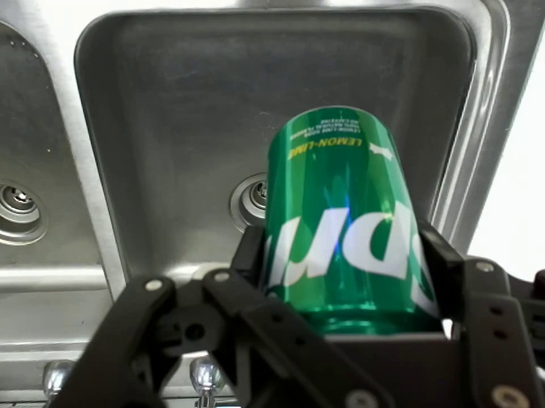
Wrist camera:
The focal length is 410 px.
Looking through the camera, the point at (482, 303) is about 10cm away.
Relative to the camera, the point at (36, 181) sits at a depth of 56cm.
The real-world distance between the point at (24, 211) and the point at (404, 242) is approximately 64cm.
When the point at (404, 242) and the point at (24, 211) are compared by distance to the camera, the closer is the point at (404, 242).
The distance from the camera to the point at (129, 138) is 50cm.
The point at (314, 79) lies at roughly 50cm from the camera.
The point at (171, 353) is at a depth of 11cm.
